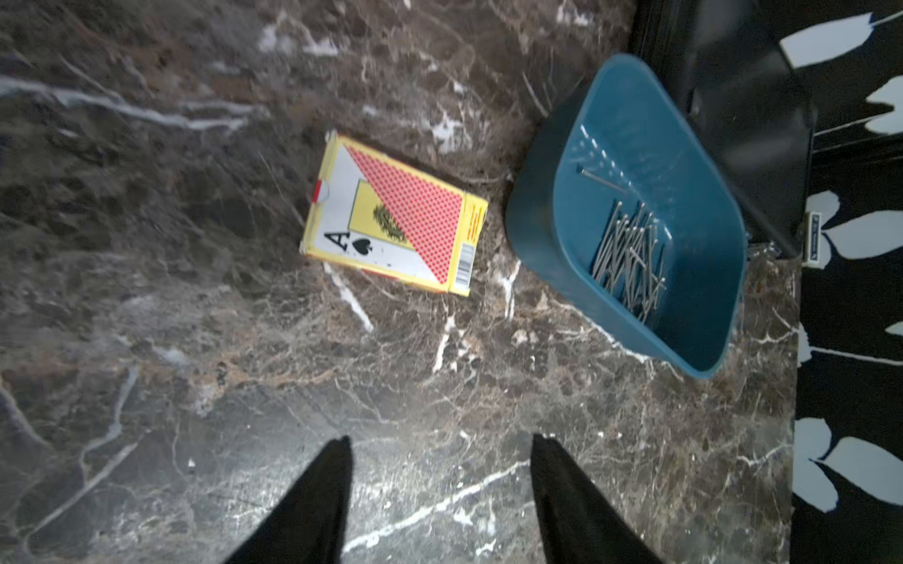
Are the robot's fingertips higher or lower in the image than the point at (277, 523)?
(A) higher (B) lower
A
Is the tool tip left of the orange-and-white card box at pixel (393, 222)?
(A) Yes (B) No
B
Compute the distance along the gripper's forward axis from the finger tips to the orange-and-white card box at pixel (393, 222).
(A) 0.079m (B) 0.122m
B
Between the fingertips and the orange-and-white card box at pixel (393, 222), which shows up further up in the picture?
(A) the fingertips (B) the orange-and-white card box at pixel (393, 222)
B
